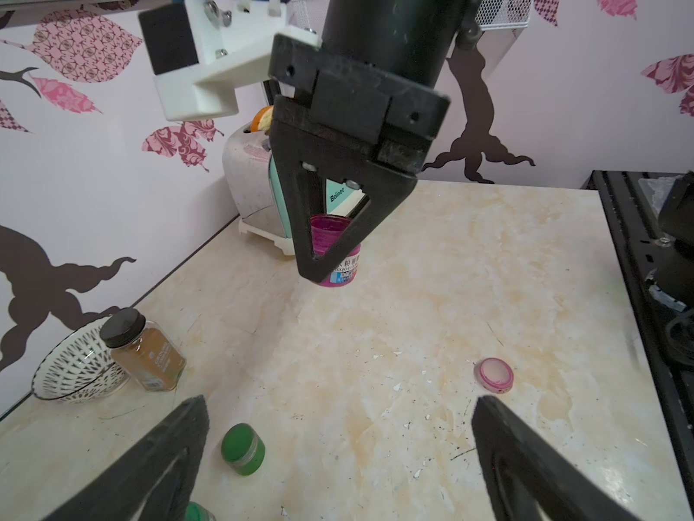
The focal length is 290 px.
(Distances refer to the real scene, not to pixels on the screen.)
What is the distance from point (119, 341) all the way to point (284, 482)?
227 millimetres

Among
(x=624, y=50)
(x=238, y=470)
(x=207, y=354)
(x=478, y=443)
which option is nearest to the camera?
(x=478, y=443)

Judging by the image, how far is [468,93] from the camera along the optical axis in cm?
60.9

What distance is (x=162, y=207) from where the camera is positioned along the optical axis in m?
0.57

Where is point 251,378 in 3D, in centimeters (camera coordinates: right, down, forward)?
(-12.1, 13.9, 37.0)

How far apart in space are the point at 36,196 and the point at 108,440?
0.34m

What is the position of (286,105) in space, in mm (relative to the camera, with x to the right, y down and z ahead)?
(-25, -60, 117)

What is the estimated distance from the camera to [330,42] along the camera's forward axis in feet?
0.38

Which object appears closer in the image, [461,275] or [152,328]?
[152,328]

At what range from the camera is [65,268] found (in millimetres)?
450

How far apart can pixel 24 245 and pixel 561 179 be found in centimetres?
96.5

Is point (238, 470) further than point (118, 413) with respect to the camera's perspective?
No

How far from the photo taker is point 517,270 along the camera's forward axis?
436 mm

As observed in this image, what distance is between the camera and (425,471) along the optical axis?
10.90 inches

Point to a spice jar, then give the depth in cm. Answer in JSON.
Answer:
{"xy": [146, 351], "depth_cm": 33.4}

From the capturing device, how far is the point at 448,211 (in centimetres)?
57.5

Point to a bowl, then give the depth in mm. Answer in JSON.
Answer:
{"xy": [70, 370], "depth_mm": 380}

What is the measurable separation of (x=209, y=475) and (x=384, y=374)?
8.11 inches

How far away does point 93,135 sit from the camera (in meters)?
0.45
